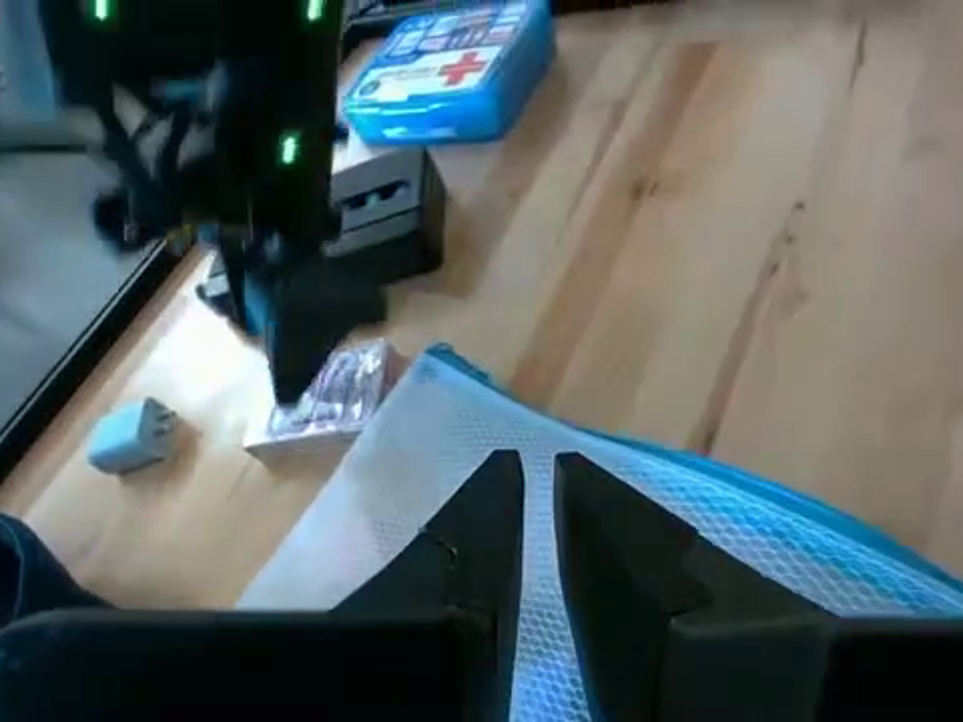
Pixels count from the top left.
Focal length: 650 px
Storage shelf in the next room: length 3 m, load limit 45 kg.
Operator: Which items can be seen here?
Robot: A mesh pouch, a blue case with a red cross, a dark grey box-like object, a small flat shiny package, a small plug adapter, and dark robotic gripper parts.
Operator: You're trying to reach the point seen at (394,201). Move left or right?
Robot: left
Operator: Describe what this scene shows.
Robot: A dark gripper's jaws reach in from the bottom over a white mesh pouch with blue edging. A second dark robotic arm with green lights hangs at the upper left, near several small items. A blue case with a red cross sits farther back.
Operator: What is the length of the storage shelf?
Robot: 3 m
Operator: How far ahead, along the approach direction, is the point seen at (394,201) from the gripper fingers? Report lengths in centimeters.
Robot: about 36.7 cm
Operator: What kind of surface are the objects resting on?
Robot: They are resting on a light wooden surface with visible grain and knots.
